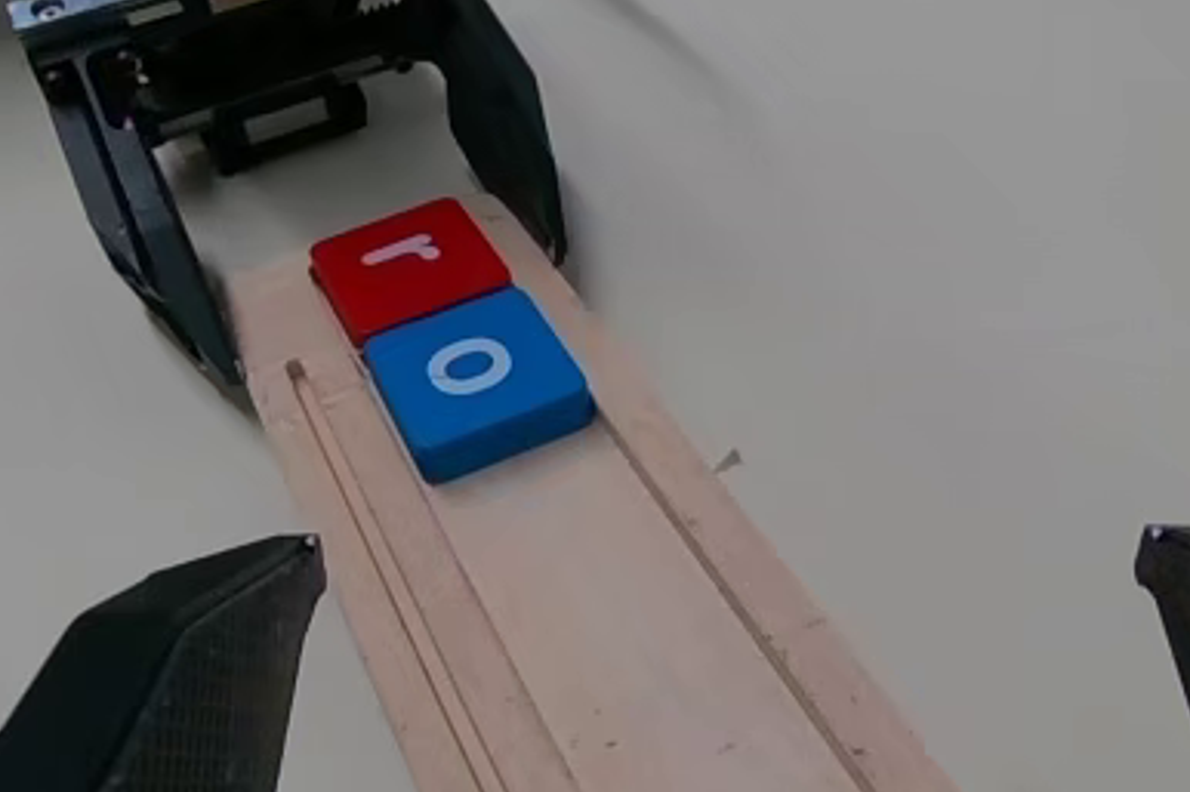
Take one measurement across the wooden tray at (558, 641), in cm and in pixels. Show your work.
Real size: about 6.3 cm
Edge pixels: (393, 724), (763, 540)
Size in the image = sqrt((763 - 393)^2 + (724 - 540)^2) = 413 px
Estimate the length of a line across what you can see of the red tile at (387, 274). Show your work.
Real size: about 3.2 cm
Edge pixels: (327, 298), (481, 237)
Size in the image = sqrt((481 - 327)^2 + (298 - 237)^2) = 166 px
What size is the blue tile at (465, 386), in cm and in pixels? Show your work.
Real size: about 3.1 cm
Edge pixels: (395, 416), (561, 348)
Size in the image = sqrt((561 - 395)^2 + (416 - 348)^2) = 179 px
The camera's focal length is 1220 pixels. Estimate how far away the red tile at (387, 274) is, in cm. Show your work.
Depth = focal length * real size / size in the image = 1220 * 3.2 / 166 = 23.5 cm
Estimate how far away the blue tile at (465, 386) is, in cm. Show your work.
Depth = focal length * real size / size in the image = 1220 * 3.1 / 179 = 21.1 cm
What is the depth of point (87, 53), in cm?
23.5
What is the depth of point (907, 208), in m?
0.26
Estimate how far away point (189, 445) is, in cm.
21.9
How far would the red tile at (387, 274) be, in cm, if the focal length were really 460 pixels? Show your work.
Depth = focal length * real size / size in the image = 460 * 3.2 / 166 = 8.9 cm
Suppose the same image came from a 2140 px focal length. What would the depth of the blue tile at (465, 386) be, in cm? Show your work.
Depth = focal length * real size / size in the image = 2140 * 3.1 / 179 = 37.1 cm
